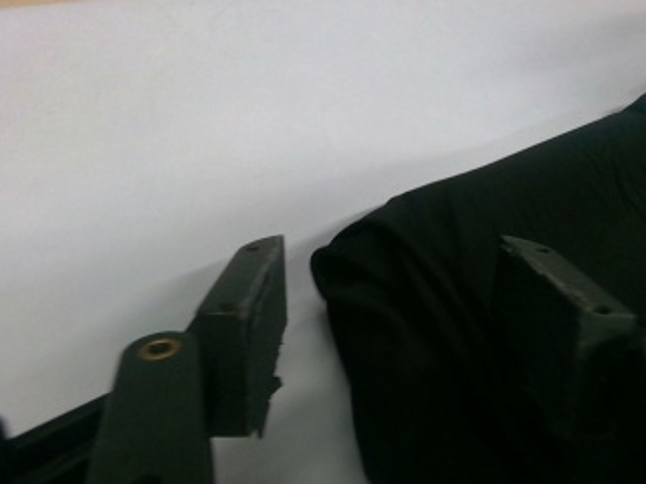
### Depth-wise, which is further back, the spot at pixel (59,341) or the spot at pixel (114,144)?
the spot at pixel (114,144)

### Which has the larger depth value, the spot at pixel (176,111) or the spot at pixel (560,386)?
the spot at pixel (176,111)

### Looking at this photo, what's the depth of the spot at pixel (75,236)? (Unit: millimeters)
125 mm

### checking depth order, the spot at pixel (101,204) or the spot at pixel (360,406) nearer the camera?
the spot at pixel (360,406)

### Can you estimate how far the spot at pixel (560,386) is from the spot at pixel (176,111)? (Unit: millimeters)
142 mm

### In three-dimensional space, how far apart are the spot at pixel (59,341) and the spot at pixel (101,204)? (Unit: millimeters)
41 mm

